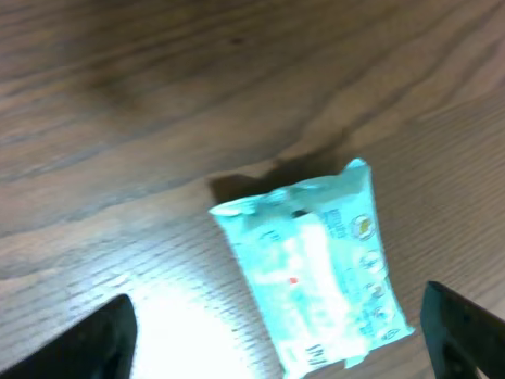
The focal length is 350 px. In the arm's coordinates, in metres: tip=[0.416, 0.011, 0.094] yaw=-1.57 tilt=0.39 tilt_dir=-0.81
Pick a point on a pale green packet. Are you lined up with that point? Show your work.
Pale green packet: at (300, 229)
Where the gripper would land: (215, 225)
Offset right in the image: about 0.037 m
Offset up in the image: about 0.004 m
Image right, in the arm's axes = (cos(yaw), sin(yaw)) = (cos(-1.57), sin(-1.57)) = (0.001, -1.000)
Image up, in the arm's axes = (-sin(yaw), cos(yaw)) = (1.000, 0.001)
Move = offset right * image right + offset up * image up = 0.037 * (0.001, -1.000) + 0.004 * (1.000, 0.001) = (0.004, -0.037) m
New position = tip + move = (0.416, 0.011) + (0.004, -0.037) = (0.420, -0.026) m
Length of the move = sqrt(0.004^2 + (-0.037)^2) = 0.037 m
Lined up (within 0.02 m)? 0.037 >= 0.02, so no
